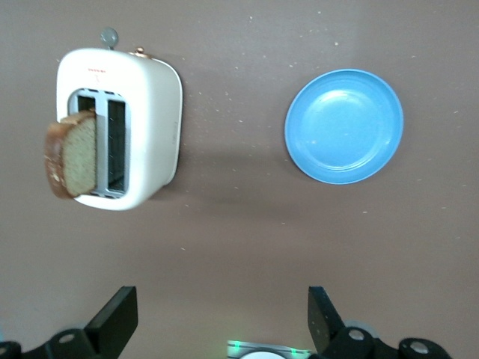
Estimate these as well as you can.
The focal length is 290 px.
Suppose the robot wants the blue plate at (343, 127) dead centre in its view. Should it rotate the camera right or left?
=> Right
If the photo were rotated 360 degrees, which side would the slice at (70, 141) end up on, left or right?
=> Left
